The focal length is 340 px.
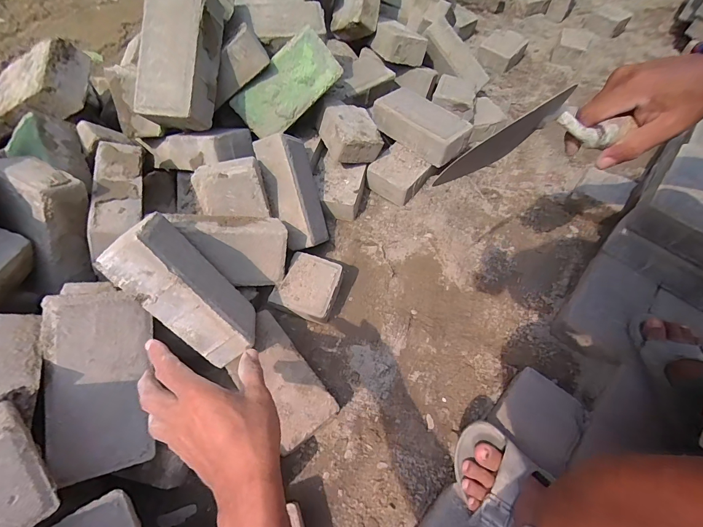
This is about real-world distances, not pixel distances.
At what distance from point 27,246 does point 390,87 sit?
752 mm

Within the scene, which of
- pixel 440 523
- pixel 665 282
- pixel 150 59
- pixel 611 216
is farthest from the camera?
pixel 611 216

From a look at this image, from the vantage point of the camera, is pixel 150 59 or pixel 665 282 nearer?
pixel 150 59

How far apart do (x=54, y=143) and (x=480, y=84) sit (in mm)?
915

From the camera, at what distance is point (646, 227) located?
565 mm

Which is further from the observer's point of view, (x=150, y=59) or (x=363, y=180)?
(x=363, y=180)

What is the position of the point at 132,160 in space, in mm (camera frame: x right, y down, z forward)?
(-354, -166, 554)

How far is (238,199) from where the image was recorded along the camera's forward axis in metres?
0.573

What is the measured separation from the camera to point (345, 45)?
0.877 meters

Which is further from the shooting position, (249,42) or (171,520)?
(249,42)

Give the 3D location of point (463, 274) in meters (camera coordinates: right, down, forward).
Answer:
(0.226, 0.023, 0.691)

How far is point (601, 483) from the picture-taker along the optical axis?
14.8 cm

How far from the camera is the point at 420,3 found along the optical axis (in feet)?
3.094

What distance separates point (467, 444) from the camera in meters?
0.469

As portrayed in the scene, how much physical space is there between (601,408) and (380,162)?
0.594 m

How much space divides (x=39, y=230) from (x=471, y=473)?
0.651 metres

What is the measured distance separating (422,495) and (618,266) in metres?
0.530

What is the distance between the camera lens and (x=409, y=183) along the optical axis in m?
0.722

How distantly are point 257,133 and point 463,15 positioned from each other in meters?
0.861

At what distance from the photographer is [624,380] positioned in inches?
21.29

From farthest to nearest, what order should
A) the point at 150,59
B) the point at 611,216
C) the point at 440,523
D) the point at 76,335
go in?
the point at 611,216
the point at 150,59
the point at 440,523
the point at 76,335

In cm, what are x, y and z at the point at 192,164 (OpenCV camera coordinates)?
(-29.2, -18.1, 62.8)

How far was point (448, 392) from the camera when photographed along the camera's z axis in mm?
574
